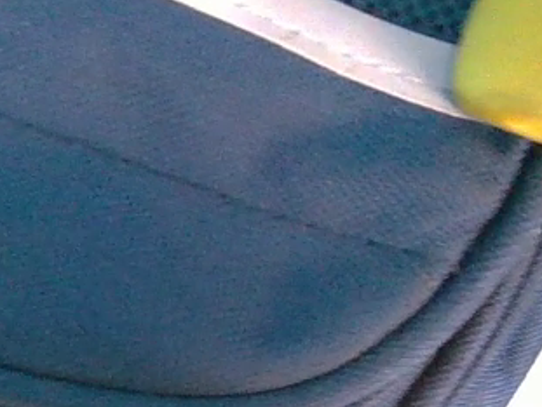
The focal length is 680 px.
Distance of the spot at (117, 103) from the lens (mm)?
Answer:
Approximately 87 mm.
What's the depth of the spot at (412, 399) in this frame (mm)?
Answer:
It's roughly 106 mm from the lens.
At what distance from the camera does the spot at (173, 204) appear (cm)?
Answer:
Close to 8.8 cm.
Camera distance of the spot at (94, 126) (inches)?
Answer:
I'd say 3.4 in.
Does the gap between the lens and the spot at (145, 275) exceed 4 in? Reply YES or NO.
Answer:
NO
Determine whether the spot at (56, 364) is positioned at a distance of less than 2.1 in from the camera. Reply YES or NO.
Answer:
NO
